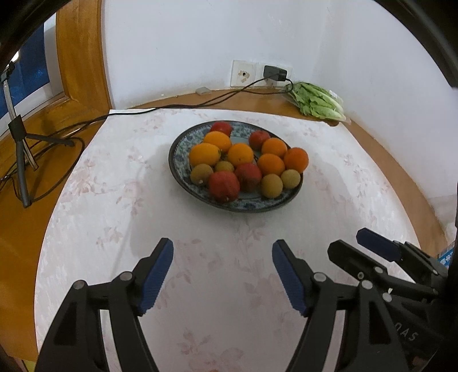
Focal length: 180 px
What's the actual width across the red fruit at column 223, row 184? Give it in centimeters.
3.1cm.
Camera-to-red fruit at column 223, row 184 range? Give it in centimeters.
16.9cm.
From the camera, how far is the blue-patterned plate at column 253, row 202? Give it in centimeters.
18.8cm.
